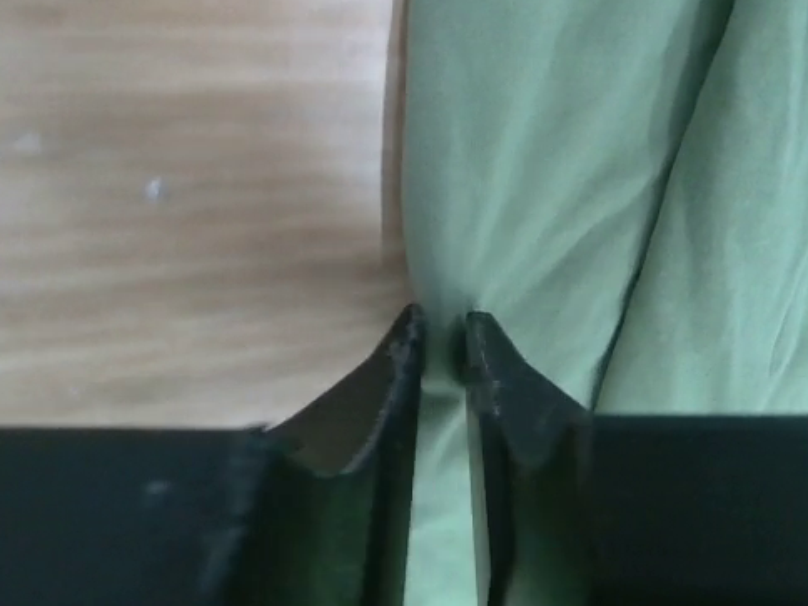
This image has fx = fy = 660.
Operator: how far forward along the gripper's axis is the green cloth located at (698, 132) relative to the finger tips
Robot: 0.06 m.
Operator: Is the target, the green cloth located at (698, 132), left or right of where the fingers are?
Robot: Right.
